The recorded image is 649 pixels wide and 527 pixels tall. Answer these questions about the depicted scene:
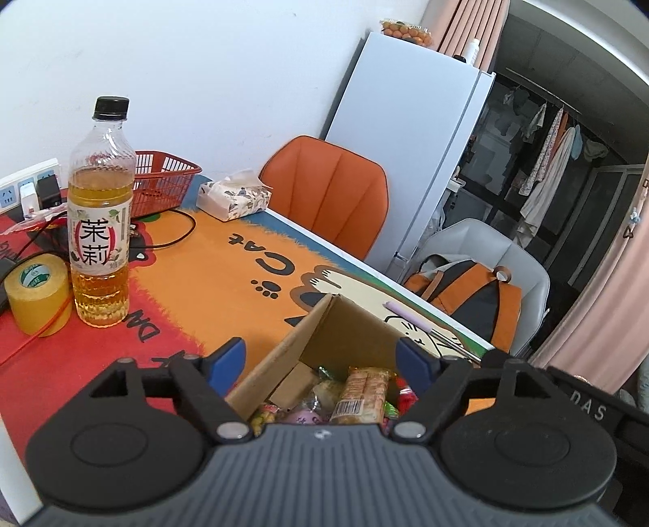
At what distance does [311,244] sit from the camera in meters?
0.617

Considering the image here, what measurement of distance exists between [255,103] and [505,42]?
2.418 meters

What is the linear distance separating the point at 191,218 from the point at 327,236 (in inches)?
26.44

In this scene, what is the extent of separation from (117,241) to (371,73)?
3.765ft

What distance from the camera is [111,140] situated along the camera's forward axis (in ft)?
0.605

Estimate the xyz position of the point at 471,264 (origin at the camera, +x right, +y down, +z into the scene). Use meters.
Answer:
(0.459, -0.020, 0.850)

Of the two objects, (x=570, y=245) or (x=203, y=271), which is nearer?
(x=203, y=271)

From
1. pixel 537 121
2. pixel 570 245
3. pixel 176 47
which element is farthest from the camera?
pixel 570 245

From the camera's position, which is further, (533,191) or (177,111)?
(533,191)

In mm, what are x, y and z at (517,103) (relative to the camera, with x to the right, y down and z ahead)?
(1681, -1439, 1896)

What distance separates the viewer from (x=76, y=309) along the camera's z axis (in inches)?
9.61

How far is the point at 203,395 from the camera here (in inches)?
2.84

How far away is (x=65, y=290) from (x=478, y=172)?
342.8cm

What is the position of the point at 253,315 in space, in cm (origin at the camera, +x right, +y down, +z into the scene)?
(-8.6, 5.7, 37.4)

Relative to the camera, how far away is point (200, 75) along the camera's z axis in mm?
581

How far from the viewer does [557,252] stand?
2.426m

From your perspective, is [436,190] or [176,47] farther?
[436,190]

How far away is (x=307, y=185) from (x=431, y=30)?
120.5cm

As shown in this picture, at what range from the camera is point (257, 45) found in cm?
64.9

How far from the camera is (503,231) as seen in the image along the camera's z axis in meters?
2.850

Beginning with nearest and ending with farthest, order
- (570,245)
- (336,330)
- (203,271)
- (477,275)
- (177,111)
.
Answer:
(336,330), (203,271), (177,111), (477,275), (570,245)

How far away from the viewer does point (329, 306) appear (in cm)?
28.6

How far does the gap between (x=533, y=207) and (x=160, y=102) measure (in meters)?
2.598
